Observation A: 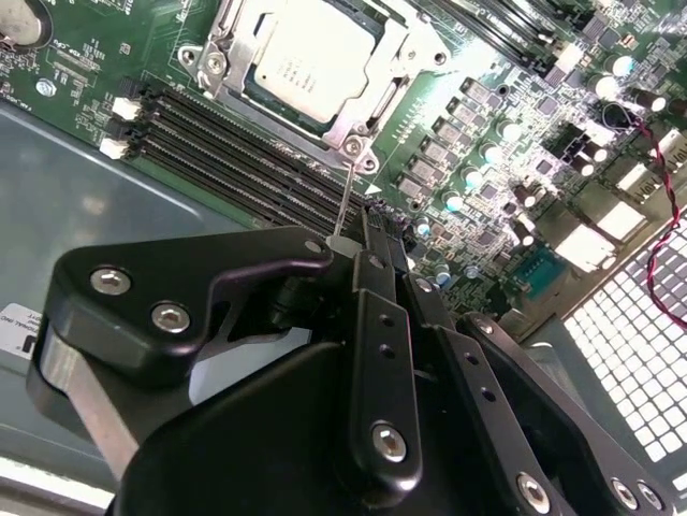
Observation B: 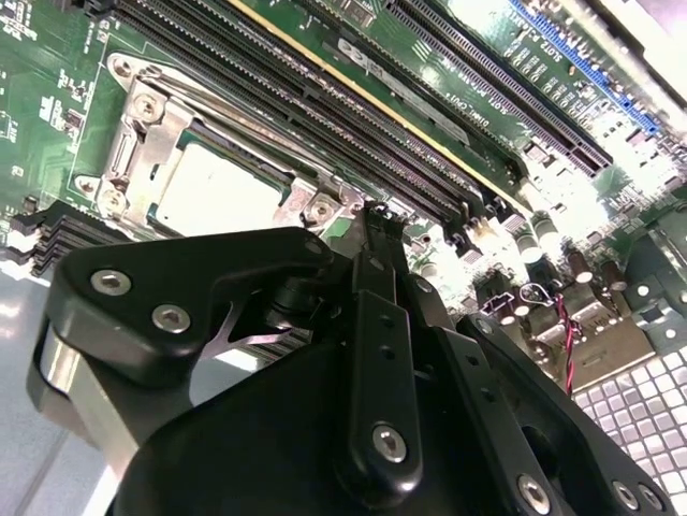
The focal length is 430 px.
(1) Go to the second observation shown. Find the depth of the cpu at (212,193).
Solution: 160 mm
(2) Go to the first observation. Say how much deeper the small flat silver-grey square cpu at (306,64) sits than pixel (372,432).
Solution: 113 mm
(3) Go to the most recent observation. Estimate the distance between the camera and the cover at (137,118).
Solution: 144 mm
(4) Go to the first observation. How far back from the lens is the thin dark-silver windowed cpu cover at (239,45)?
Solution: 176 mm
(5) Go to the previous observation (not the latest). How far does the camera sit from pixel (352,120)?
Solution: 190 mm
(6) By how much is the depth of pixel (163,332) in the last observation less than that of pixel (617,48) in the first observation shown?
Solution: 108 mm
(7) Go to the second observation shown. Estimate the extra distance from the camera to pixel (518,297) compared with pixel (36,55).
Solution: 47 mm
